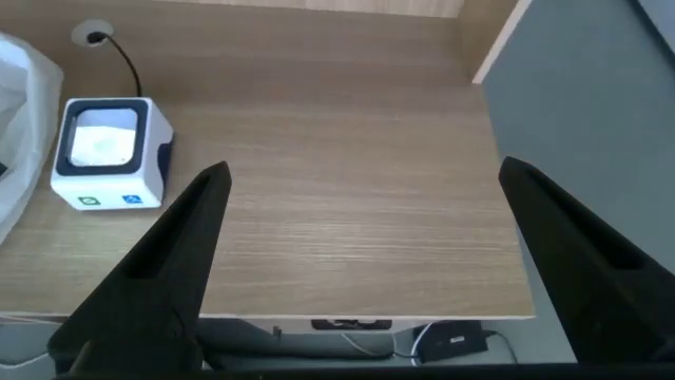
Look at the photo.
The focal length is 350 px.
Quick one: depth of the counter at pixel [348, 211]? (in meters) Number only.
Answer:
0.424
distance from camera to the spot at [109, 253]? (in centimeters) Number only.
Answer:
38.1
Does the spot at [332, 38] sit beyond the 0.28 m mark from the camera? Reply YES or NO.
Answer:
YES
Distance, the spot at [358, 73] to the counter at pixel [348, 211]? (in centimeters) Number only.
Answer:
23.5
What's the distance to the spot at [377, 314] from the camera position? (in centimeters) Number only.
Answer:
37.2
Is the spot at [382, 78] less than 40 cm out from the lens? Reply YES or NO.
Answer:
NO
